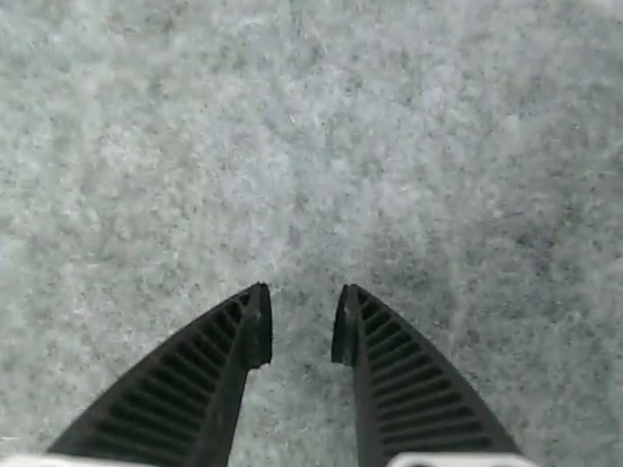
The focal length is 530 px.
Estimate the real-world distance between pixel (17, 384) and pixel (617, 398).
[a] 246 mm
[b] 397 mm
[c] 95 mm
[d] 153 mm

[d]

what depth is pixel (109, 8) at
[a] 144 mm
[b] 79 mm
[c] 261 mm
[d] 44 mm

[a]

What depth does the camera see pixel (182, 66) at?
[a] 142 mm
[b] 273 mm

[a]

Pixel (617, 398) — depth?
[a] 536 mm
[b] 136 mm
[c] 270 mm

[b]

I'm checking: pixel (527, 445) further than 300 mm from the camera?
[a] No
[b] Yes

[a]

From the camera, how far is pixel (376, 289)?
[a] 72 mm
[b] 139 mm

[b]

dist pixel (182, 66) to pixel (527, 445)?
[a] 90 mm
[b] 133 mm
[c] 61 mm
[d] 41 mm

[b]

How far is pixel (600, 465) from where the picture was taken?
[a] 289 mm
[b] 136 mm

[b]

